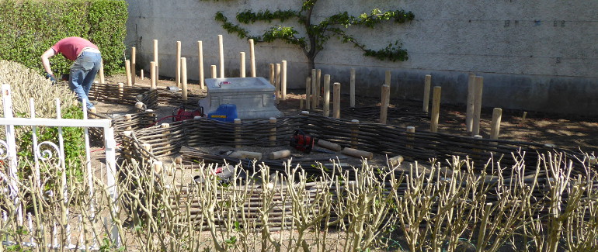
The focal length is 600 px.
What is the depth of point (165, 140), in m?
7.211
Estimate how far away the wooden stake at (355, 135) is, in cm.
764.8
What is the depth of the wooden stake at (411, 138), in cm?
717.4
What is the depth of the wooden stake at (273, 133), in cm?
785.9
